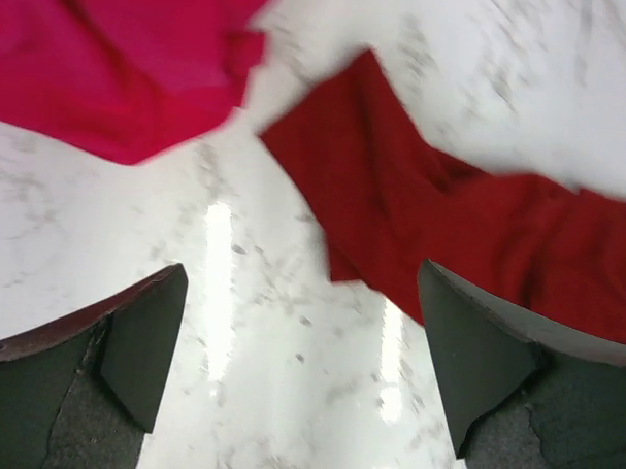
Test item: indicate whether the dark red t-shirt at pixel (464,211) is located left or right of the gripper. right
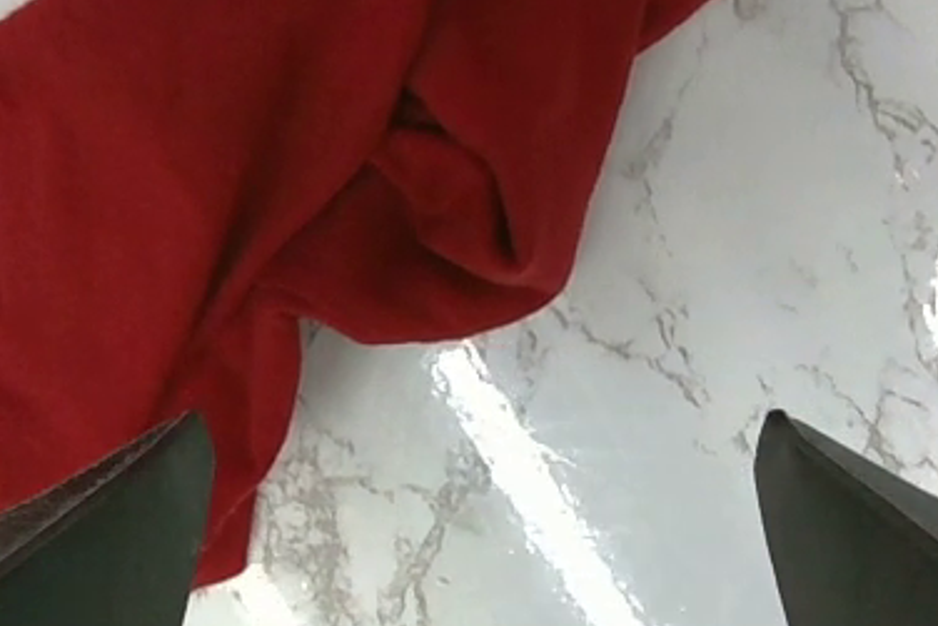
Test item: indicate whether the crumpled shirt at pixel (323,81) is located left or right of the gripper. left
